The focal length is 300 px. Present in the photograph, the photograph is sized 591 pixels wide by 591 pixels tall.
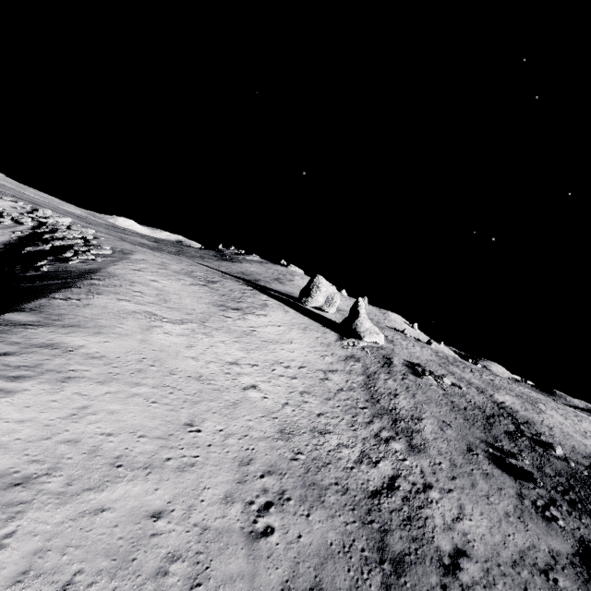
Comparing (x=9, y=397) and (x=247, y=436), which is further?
(x=247, y=436)

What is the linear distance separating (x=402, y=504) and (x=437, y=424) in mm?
13718

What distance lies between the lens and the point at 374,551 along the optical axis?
1307cm

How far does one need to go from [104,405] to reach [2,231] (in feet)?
140

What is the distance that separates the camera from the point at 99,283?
26.8 m

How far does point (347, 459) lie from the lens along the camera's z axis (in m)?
19.4

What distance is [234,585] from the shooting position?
9.19 m

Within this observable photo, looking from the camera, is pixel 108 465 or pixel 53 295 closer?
pixel 108 465

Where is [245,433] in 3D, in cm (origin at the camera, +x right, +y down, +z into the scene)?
(-296, 811, 1736)

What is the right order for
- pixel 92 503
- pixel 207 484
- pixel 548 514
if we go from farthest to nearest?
pixel 548 514 → pixel 207 484 → pixel 92 503

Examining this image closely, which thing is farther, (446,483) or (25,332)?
(446,483)

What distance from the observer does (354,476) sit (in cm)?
1789

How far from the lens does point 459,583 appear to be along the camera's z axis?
515 inches

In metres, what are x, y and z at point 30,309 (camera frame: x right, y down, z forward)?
(-16.44, 0.89, 18.30)

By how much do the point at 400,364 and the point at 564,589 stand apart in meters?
26.4

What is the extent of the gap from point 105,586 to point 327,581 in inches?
290

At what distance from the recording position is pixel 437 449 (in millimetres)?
24422

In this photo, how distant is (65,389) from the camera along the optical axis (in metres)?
13.5

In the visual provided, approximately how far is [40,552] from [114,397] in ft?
24.7

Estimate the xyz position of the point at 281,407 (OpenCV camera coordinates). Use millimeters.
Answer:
(-1065, 8347, 21984)

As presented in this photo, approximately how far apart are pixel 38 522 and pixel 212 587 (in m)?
5.33

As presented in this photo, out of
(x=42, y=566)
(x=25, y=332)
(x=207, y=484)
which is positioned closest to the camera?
(x=42, y=566)

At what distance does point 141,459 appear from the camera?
1205 cm
